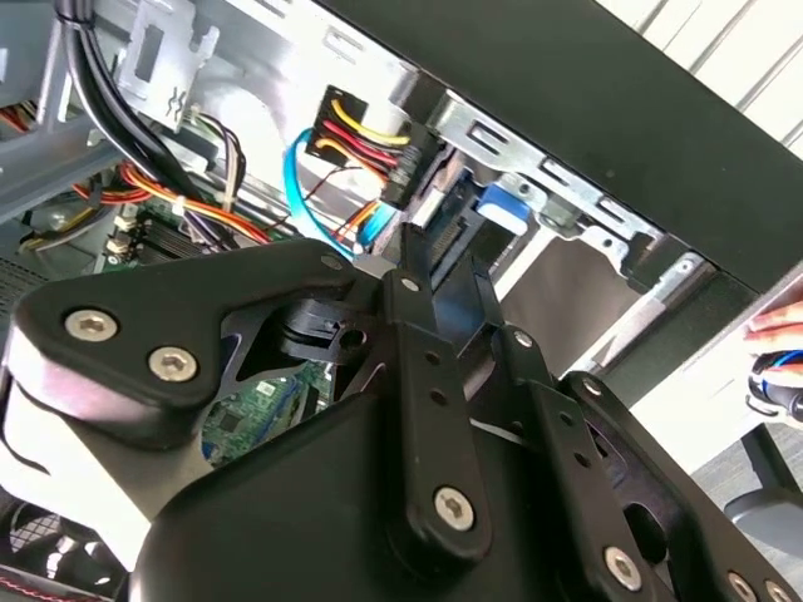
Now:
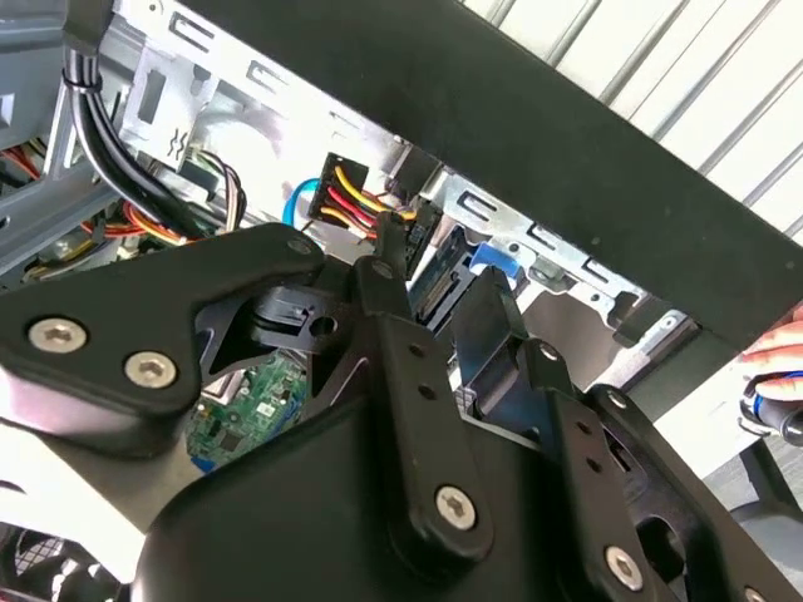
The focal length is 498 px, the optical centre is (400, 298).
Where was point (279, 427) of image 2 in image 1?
[279, 406]
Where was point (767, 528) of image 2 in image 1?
[770, 516]
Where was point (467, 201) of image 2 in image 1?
[476, 132]
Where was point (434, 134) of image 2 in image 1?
[443, 56]
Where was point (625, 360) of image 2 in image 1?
[638, 309]
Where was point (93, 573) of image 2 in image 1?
[90, 551]
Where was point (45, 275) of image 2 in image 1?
[42, 247]
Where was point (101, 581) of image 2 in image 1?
[98, 559]
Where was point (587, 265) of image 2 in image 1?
[601, 203]
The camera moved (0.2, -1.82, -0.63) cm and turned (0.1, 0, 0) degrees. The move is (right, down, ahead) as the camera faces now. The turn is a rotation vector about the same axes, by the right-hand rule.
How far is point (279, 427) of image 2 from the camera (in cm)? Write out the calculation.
In image 1: (279, 406)
Lens distortion: small
With the camera's turn undone = (279, 406) rotated by (-0.1, 0, 0) degrees = (279, 407)
Shift in y = 407 - 427 = -20 px
Pixels from centre = 407 - 298 = 109 px
Depth = (focal length · move down - pixels from centre · move ahead) / shift = (498 · (-1.82) - 109 · (-0.63)) / (-20) = (-906.36 - (-68.67)) / (-20) = -837.69 / (-20) = 41.9 cm
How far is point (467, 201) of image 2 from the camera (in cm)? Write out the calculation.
In image 1: (476, 132)
Lens distortion: small
With the camera's turn undone = (476, 132) rotated by (-0.1, 0, 0) degrees = (476, 133)
Shift in y = 133 - 201 = -68 px
Pixels from centre = 133 - 298 = -165 px
Depth = (focal length · move down - pixels from centre · move ahead) / shift = (498 · (-1.82) - (-165) · (-0.63)) / (-68) = (-906.36 - 103.95) / (-68) = -1010.31 / (-68) = 14.9 cm
